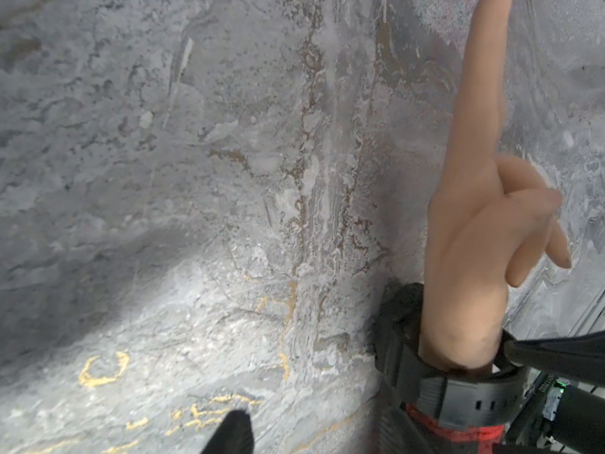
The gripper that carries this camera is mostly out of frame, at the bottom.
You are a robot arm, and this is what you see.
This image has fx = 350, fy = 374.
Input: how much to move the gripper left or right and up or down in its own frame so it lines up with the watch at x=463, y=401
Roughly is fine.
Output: 0.07 m to the right, 0.06 m down.
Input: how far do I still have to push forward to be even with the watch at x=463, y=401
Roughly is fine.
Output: 0.06 m.
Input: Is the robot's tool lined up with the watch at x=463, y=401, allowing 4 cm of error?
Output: No.
